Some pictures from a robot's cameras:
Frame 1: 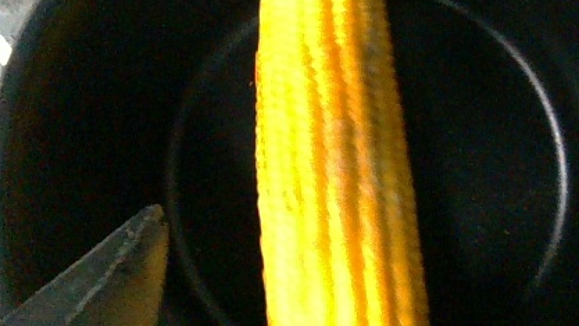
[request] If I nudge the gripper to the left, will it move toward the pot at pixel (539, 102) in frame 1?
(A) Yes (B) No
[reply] (B)
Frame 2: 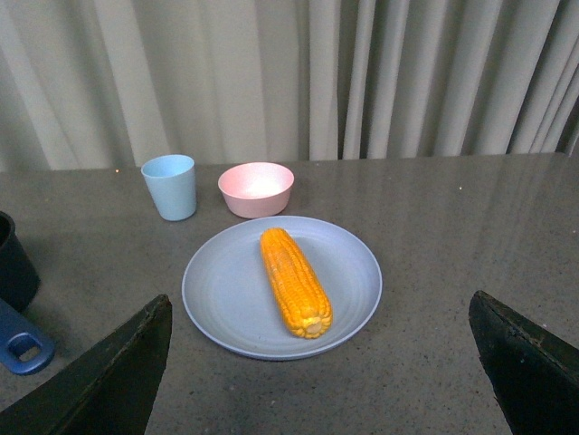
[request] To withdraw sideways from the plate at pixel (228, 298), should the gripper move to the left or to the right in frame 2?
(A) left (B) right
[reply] (B)
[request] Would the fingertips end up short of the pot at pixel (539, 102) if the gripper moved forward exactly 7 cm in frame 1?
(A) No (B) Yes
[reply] (B)
